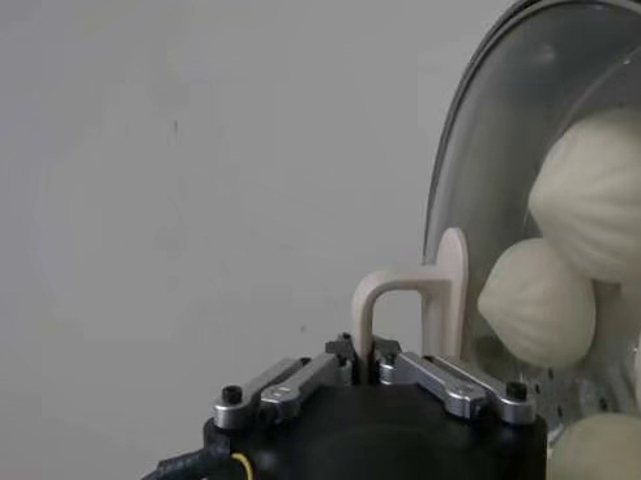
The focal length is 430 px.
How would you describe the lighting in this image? Dim and fairly even
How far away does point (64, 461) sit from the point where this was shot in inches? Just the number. 20
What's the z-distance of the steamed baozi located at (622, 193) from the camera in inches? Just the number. 6
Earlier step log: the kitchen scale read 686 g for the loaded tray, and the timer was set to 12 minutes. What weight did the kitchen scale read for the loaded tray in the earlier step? The kitchen scale read 686 g.
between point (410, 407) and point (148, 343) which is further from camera point (148, 343)
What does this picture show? A robot gripper holds a pale hooked handle beside a clear, rounded lid or container, with several white bun-shaped objects visible through it against a plain grey surface.
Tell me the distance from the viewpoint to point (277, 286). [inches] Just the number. 19
